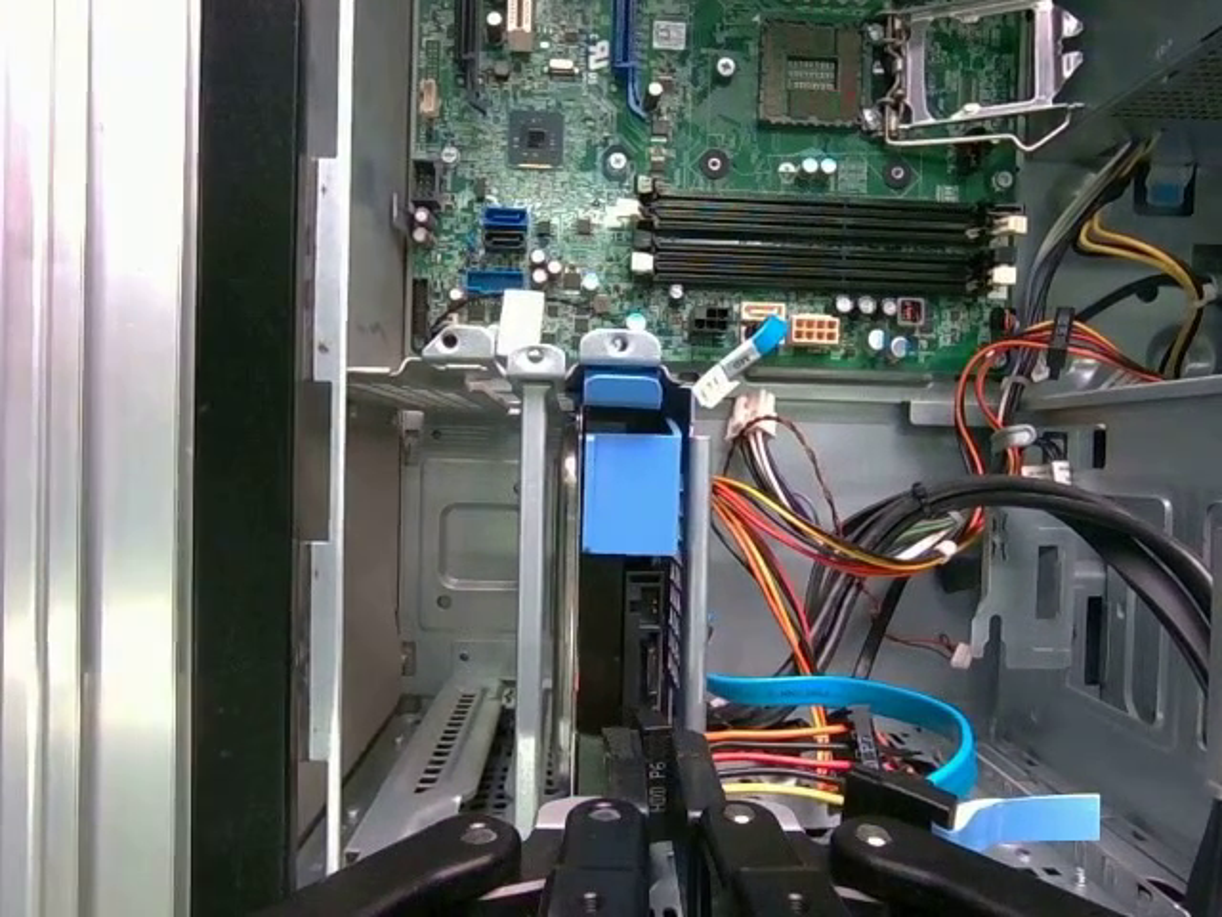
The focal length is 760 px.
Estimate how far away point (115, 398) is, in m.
0.311
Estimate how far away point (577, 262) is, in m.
0.300
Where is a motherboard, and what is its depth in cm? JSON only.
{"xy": [669, 167], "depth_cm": 30.2}
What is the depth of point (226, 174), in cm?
14.3
